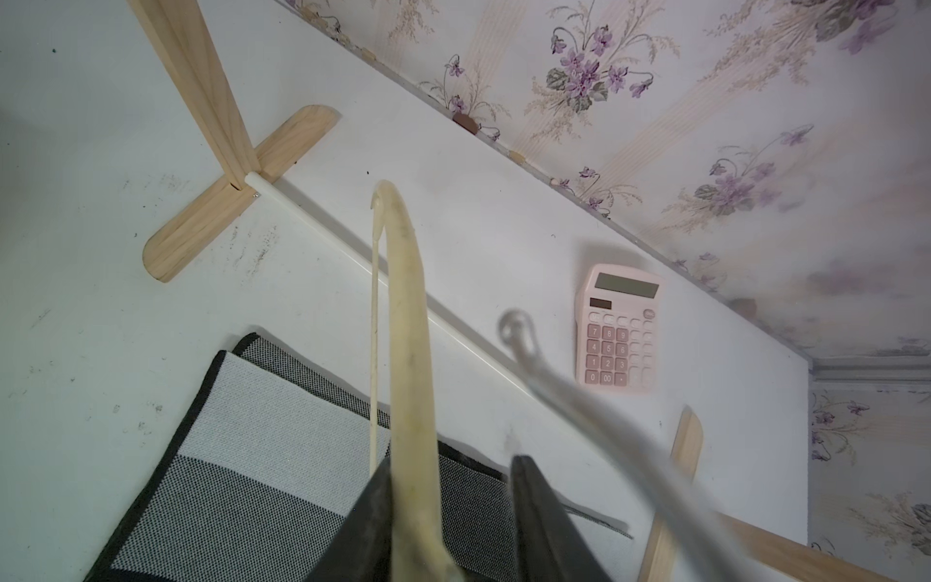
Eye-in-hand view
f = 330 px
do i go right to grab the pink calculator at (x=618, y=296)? Yes.
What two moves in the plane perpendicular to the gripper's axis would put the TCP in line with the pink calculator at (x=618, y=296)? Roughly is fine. Right 0.20m / down 0.11m.
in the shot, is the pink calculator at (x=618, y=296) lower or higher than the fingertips Higher.
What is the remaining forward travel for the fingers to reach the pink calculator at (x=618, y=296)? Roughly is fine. 0.30m.
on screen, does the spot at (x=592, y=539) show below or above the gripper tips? Below.
